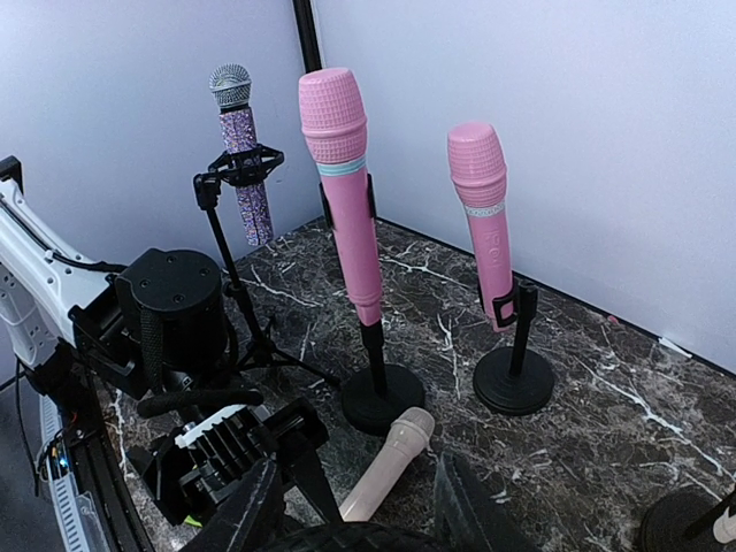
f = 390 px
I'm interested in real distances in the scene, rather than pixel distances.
What's the as-the-crow-flies distance from pixel (x=455, y=143) to pixel (x=89, y=351)?
Answer:
Roughly 328 mm.
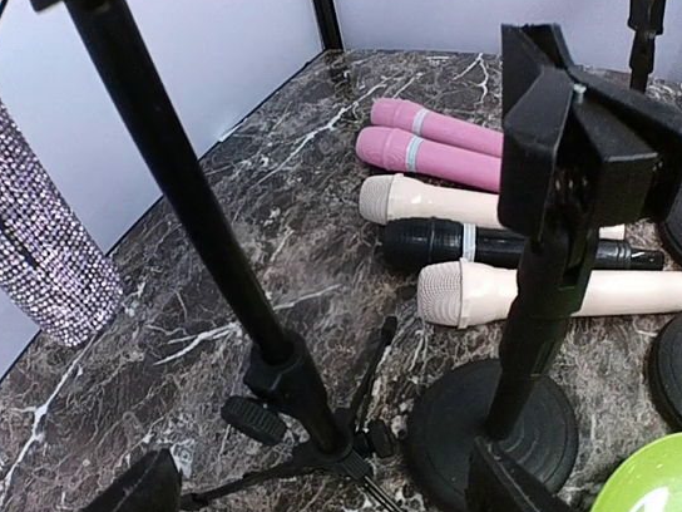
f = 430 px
What's the as-the-crow-flies distance from pixel (x=157, y=84) to pixel (x=139, y=117)?
Answer:
Roughly 7 mm.
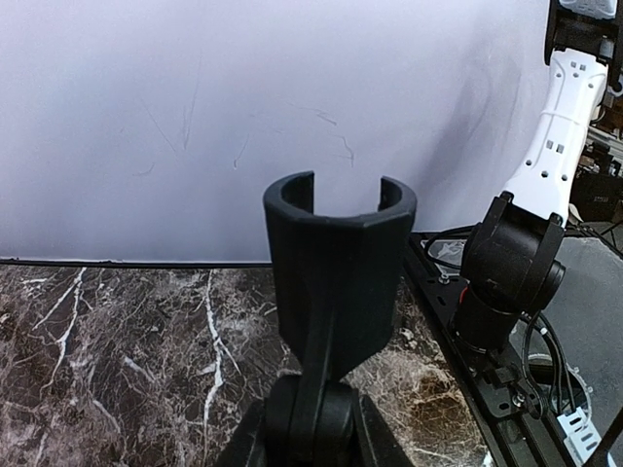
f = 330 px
What's the as-the-crow-flies distance from pixel (x=143, y=281) to pixel (x=515, y=305)?
Answer:
Roughly 383 mm.
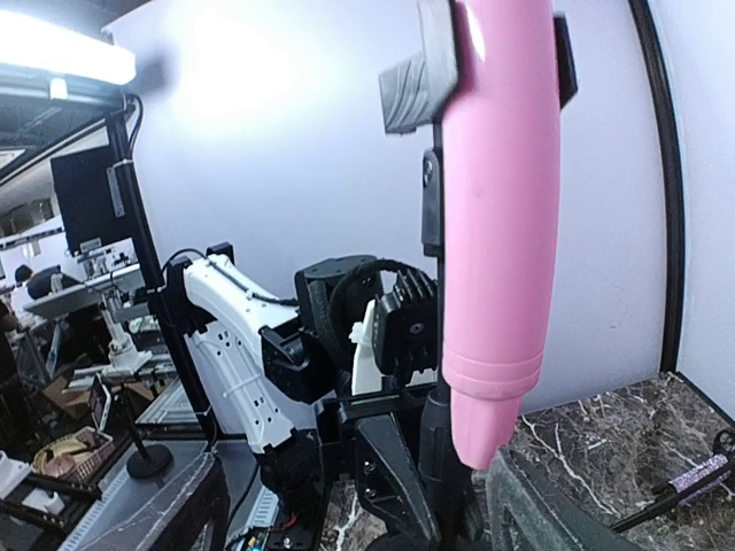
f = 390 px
What's the as-the-crow-flies distance from pixel (x=549, y=55) to pixel (x=470, y=512)?
Answer:
Roughly 187 mm.
